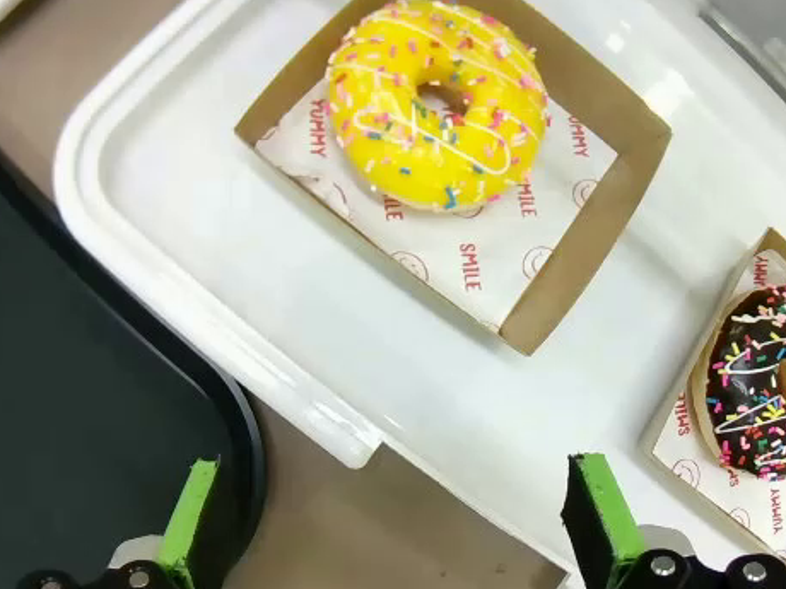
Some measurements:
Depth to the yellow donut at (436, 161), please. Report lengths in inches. Approximately 9.1 inches.
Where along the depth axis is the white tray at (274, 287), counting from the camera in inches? Approximately 9.4 inches.
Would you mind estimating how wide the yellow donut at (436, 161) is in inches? Approximately 3.5 inches.
